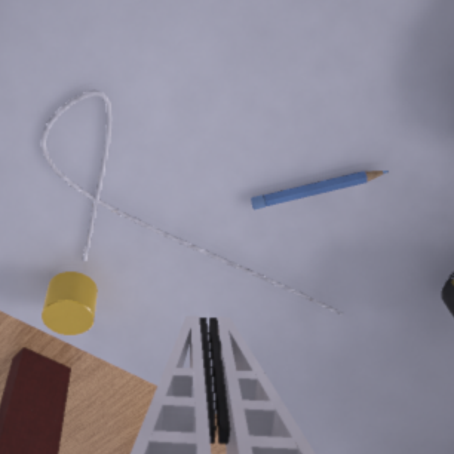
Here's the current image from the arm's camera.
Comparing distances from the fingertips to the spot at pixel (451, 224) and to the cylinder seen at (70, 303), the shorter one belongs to the cylinder seen at (70, 303).
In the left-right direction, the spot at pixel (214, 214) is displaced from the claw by 2.2 cm right.
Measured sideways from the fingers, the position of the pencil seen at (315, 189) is 9.6 cm right.
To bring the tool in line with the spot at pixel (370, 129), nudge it right.
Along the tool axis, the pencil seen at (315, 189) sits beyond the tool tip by 24.0 cm.
